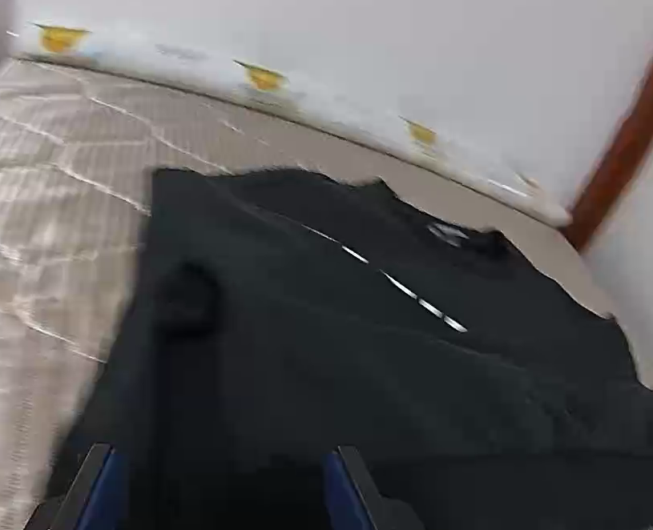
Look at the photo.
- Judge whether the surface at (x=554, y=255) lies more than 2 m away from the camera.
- no
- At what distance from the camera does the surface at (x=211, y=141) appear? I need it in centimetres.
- Depth: 44.9 cm.
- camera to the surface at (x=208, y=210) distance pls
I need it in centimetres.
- The depth is 31.1 cm.
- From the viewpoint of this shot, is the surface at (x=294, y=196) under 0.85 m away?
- yes
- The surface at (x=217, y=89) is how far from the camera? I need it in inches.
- Roughly 21.1 in from the viewpoint.
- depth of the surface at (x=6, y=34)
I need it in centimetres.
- I'd say 43.7 cm.
